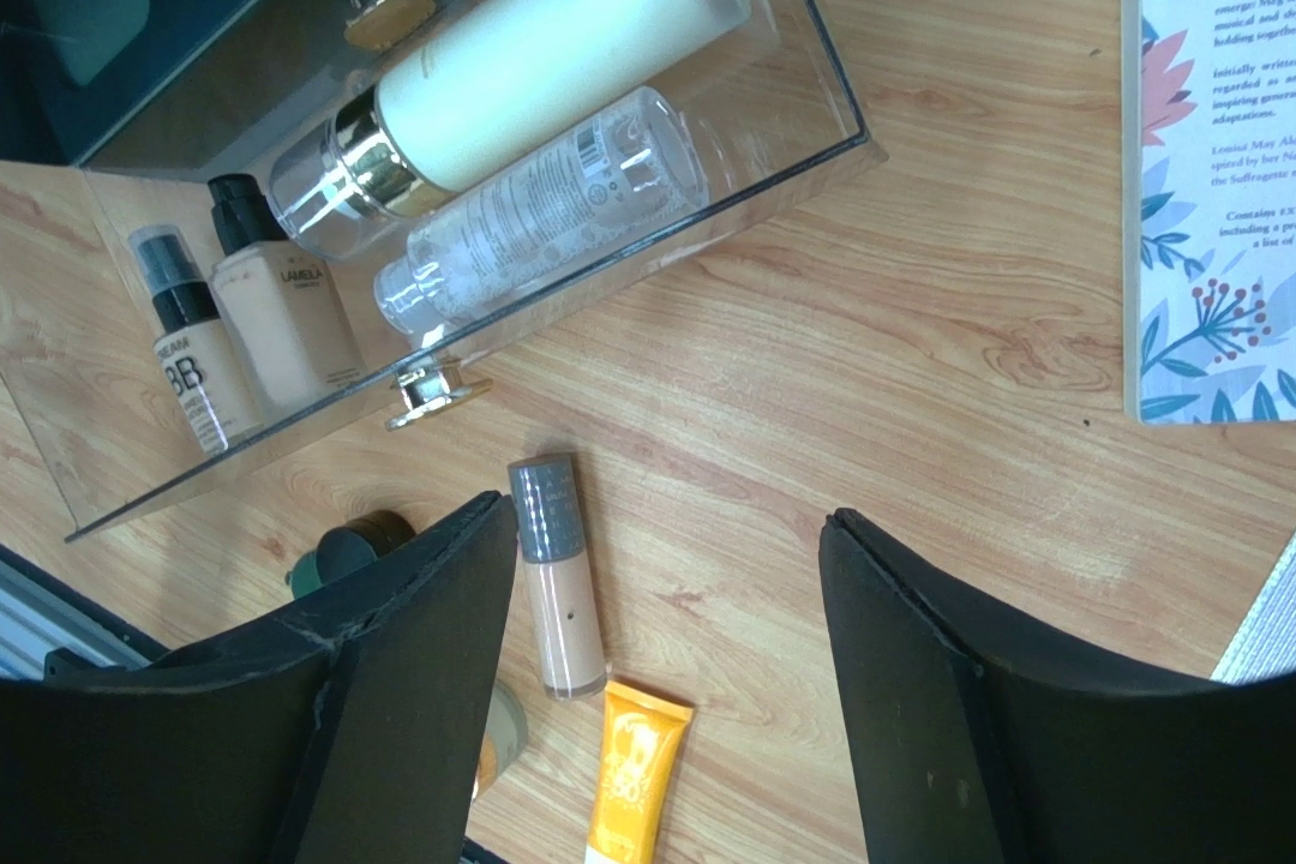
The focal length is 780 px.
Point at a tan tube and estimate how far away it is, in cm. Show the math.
Pixel: (558, 576)
Edges: (540, 457), (577, 695)
Span in the image = √((577 - 540)² + (695 - 457)²) = 241 px
Actual span ≈ 11.6 cm
Distance from the camera = focal length × actual span / span in the image = 780 × 11.6 / 241 = 37.5 cm
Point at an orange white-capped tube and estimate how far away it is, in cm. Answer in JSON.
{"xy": [640, 774], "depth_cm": 37.9}
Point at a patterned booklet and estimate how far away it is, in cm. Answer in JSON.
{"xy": [1288, 198], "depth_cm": 23.8}
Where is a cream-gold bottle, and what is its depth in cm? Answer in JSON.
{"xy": [522, 91], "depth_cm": 24.3}
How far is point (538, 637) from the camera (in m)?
0.37
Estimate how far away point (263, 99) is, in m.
0.36
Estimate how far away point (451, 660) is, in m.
0.11
